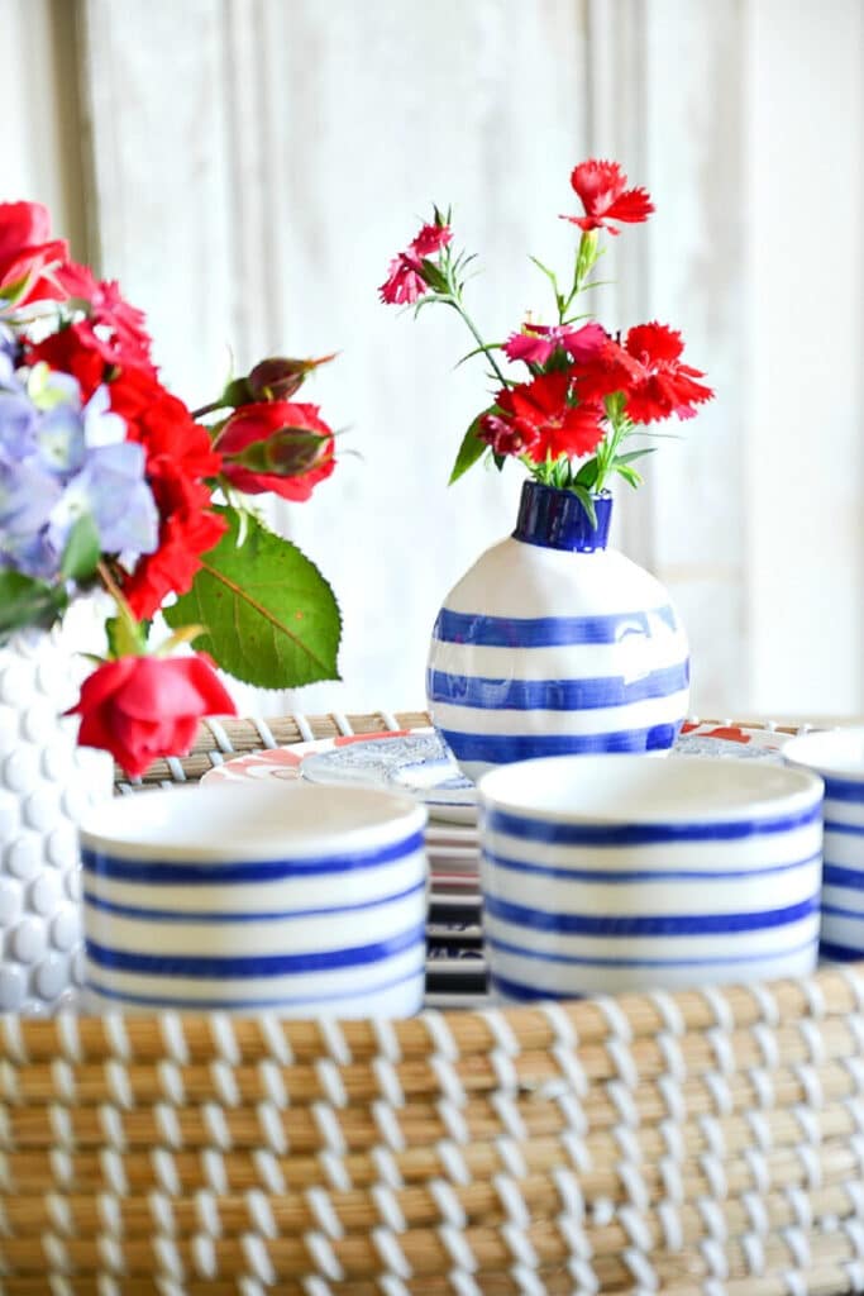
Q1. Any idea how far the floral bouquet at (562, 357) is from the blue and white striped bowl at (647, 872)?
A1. About 28.7 cm

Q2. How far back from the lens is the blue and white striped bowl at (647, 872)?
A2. About 72.4 cm

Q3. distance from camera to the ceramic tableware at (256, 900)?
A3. About 71.0 cm

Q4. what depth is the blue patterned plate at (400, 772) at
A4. About 100.6 cm

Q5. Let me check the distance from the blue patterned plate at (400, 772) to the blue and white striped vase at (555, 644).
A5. About 10.4 cm

